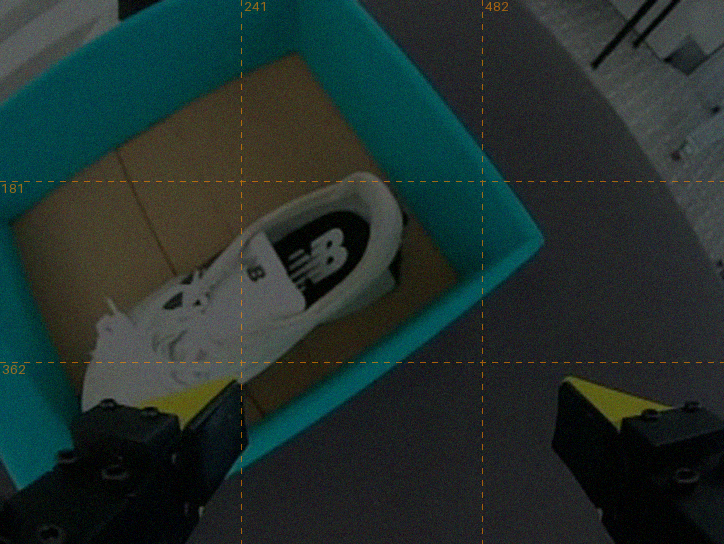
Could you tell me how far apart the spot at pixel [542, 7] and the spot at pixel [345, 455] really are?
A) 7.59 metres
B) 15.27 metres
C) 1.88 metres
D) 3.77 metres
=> C)
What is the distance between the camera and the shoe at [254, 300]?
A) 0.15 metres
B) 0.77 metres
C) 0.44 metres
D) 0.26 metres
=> D)
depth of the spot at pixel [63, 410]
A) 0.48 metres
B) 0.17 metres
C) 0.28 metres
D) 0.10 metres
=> C)
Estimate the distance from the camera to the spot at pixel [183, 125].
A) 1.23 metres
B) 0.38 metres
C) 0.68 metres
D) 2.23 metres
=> B)
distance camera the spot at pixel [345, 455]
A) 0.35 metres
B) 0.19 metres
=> A)
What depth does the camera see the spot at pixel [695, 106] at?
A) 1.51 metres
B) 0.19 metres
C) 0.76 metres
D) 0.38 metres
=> A)
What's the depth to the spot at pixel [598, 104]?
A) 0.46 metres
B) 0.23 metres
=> A)
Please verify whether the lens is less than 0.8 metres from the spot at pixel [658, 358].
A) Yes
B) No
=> A)
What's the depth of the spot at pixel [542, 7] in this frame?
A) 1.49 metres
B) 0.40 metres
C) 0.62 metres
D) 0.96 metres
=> A)
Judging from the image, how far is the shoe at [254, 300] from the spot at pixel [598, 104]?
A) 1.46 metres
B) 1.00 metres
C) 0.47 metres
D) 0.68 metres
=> C)
